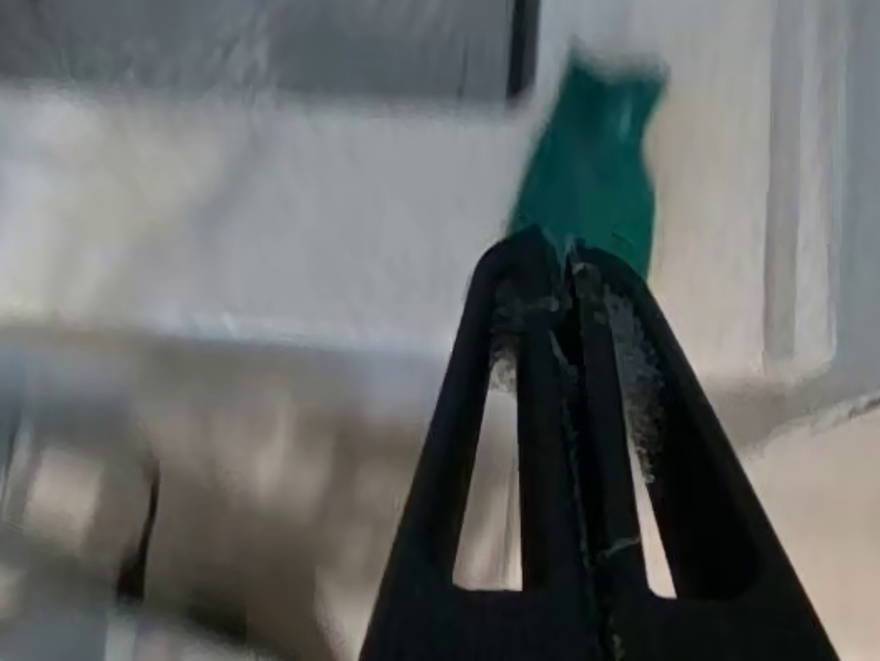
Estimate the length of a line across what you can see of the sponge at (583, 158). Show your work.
Actual span ≈ 5.3 cm
Edge pixels: (533, 150), (649, 170)
Span in the image = √((649 - 533)² + (170 - 150)²) = 118 px
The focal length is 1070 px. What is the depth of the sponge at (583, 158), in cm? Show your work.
Distance = focal length × actual span / span in the image = 1070 × 5.3 / 118 = 48.1 cm
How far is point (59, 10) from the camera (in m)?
0.696
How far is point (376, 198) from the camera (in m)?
0.472
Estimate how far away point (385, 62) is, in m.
0.680
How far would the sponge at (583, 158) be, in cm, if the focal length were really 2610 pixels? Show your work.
Distance = focal length × actual span / span in the image = 2610 × 5.3 / 118 = 117.2 cm
